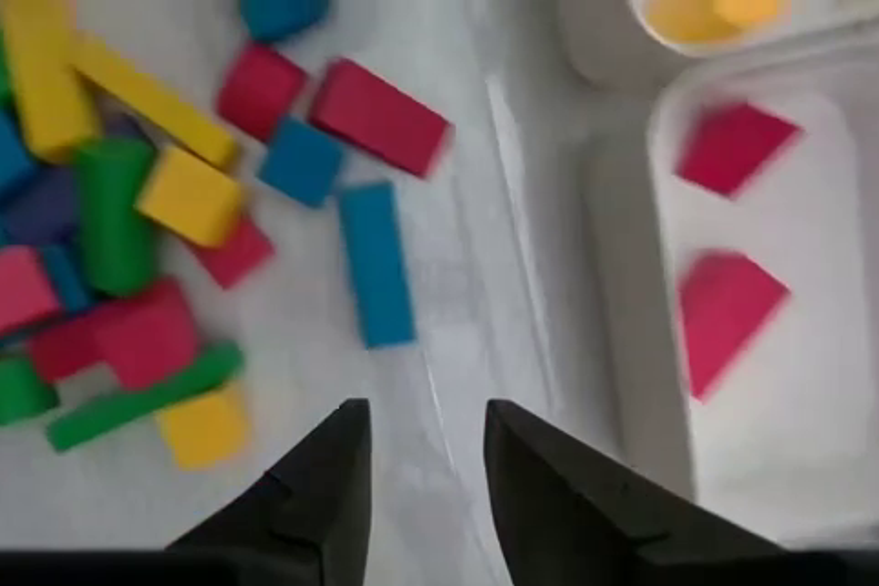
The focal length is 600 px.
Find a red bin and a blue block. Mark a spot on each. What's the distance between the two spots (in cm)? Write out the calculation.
Red bin: pixel (806, 384), depth ~ 29.0 cm
Blue block: pixel (374, 261), depth ~ 27.1 cm
Difference in the image plane ~ 22.2 cm
Depth difference = 29.0 - 27.1 = 1.9 cm
Straight-line distance = sqrt(difference in the image plane**2 + depth difference**2) = sqrt(22.2**2 + 1.9**2) = 22.3 cm
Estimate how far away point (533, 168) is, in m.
0.281
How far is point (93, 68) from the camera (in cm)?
24.8
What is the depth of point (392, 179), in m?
0.281
